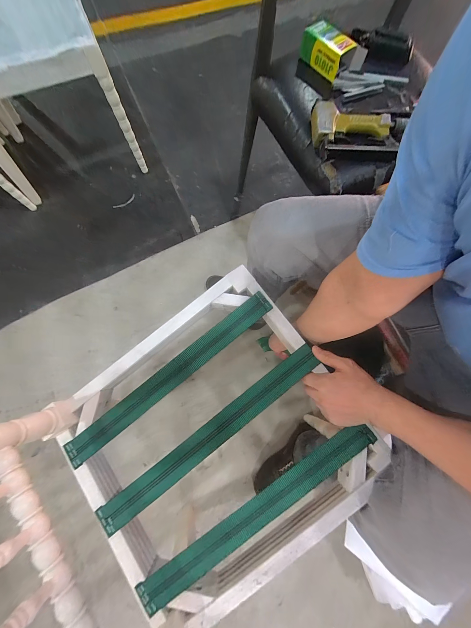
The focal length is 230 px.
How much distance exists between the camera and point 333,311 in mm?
378

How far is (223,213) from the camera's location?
1.023 metres

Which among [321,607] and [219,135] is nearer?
[321,607]

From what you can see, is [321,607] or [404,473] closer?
[404,473]

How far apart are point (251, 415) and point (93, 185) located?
46.19 inches

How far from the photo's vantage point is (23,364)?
2.757ft

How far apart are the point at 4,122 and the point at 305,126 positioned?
133.2 cm

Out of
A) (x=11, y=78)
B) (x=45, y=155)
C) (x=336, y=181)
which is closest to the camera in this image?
(x=336, y=181)

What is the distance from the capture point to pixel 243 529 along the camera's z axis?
37.8 cm

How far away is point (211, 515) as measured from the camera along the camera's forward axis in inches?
28.90

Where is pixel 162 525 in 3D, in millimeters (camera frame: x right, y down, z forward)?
(-229, 665, 732)

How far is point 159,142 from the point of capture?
3.592 feet

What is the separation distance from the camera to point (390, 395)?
36.3cm

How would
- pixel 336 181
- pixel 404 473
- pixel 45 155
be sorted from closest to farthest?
1. pixel 404 473
2. pixel 336 181
3. pixel 45 155

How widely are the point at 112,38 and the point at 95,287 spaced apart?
4.652 feet

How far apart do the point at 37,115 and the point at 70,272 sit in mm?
790

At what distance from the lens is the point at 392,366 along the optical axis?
866mm

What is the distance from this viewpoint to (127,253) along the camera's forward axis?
980 mm

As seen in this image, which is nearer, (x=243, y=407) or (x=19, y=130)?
(x=243, y=407)

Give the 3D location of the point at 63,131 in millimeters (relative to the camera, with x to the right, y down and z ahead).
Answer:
(-822, -870, 1114)

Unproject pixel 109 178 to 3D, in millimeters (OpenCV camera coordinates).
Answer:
(-554, -599, 1030)

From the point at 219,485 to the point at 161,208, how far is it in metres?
1.079

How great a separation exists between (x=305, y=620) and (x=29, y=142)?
82.20 inches
